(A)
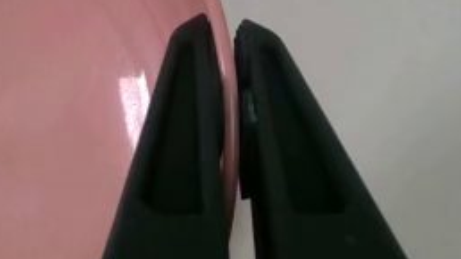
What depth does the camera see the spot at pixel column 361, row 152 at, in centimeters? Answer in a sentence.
That's 31.7 cm.
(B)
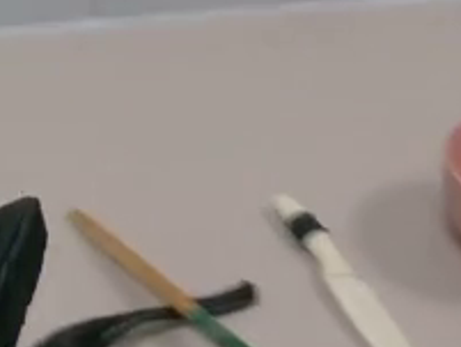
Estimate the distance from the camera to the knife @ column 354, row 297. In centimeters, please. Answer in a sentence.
The depth is 51.0 cm.
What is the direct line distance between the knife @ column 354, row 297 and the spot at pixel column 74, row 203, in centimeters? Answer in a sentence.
It's about 23.9 cm.
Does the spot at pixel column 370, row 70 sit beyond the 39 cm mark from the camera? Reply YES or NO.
YES
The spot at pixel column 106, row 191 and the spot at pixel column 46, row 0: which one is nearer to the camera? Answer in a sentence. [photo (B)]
The spot at pixel column 106, row 191 is the nearer one.
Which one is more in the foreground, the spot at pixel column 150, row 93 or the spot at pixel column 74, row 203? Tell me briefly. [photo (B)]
the spot at pixel column 74, row 203
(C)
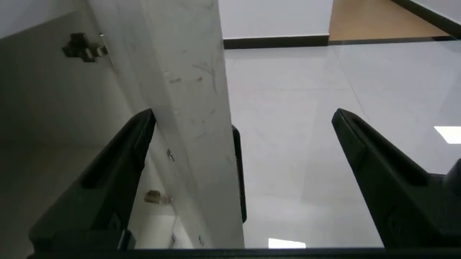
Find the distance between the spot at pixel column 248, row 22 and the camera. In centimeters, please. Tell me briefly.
Somewhere near 149.8 cm.
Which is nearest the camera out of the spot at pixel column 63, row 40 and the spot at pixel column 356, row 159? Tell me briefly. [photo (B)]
The spot at pixel column 356, row 159.
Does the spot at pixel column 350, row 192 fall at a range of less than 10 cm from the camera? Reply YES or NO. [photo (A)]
YES
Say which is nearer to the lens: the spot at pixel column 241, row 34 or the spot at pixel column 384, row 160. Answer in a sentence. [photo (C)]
The spot at pixel column 384, row 160 is in front.
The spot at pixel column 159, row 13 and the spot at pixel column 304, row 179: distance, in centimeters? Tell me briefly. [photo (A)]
About 6.1 cm, straight-line.
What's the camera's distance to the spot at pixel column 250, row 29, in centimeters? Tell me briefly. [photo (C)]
Close to 153.7 cm.
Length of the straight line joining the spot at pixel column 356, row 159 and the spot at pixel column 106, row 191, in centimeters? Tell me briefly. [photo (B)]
Roughly 21.9 cm.
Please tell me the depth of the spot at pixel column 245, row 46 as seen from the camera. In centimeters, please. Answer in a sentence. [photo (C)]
I'd say 159.1 cm.
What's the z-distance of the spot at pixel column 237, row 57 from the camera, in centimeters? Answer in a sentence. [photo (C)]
It's about 148.2 cm away.
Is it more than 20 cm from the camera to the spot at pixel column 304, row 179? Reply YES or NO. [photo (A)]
NO
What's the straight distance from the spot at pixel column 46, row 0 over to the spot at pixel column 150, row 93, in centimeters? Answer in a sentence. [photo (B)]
I get 19.5 cm.
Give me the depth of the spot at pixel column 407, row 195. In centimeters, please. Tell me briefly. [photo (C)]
Roughly 7.3 cm from the viewpoint.
